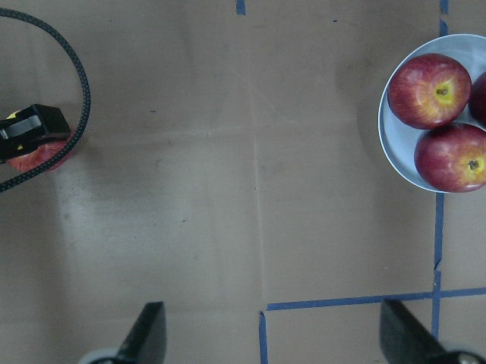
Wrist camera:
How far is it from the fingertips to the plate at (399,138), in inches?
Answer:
13.1in
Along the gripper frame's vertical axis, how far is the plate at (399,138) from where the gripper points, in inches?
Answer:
3.3in up
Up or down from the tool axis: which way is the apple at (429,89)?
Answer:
up
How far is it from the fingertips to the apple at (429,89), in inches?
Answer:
11.8in
